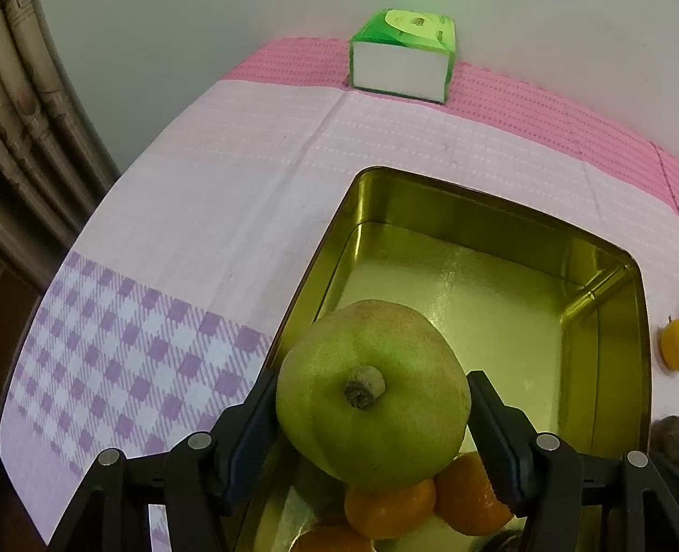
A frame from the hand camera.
Input: What's the depth to the spot at pixel x=627, y=246? A rough figure will do.
Output: The camera is separated from the spot at pixel x=627, y=246 by 20 centimetres.
Input: Tell me the distance between the camera and the spot at pixel x=510, y=124. A rough figure will do.
Output: The spot at pixel x=510, y=124 appears at a camera distance of 27 centimetres.
Input: Estimate how far from the lens the spot at pixel x=138, y=217 is. A rough figure will do.
Output: The range from the camera to the spot at pixel x=138, y=217 is 22 centimetres.
Input: How far does the spot at pixel x=525, y=358 sit from the spot at pixel x=128, y=176? A rough figure will do.
Output: The spot at pixel x=128, y=176 and the spot at pixel x=525, y=358 sit about 34 centimetres from each other.
Input: Which one is less deep in the scene, the spot at pixel x=507, y=332 or the spot at pixel x=128, y=176?
Output: Checking the spot at pixel x=507, y=332 against the spot at pixel x=128, y=176, the one with less depth is the spot at pixel x=507, y=332.
